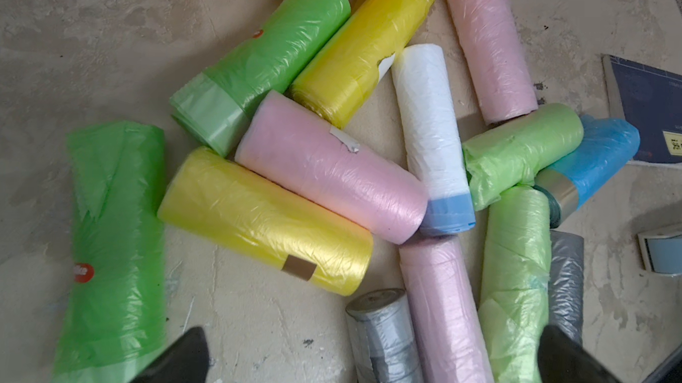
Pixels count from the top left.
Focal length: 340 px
Question: Would an arrow drawn from the gripper pointing away from the yellow roll @ [221, 202] aim to the right or left?
Answer: right

Question: Would the green roll @ [215, 105] have a bigger row number than the yellow roll @ [221, 202] in an image array where row 0 is the top?
Answer: no

Question: If you swept your eyes up from the bottom edge of the picture, which of the green roll @ [215, 105] or the yellow roll @ [221, 202] would you come to first?
Answer: the yellow roll

Question: Say someone nudges the yellow roll @ [221, 202] straight toward the middle of the picture. Would it slide right or left?
Answer: right

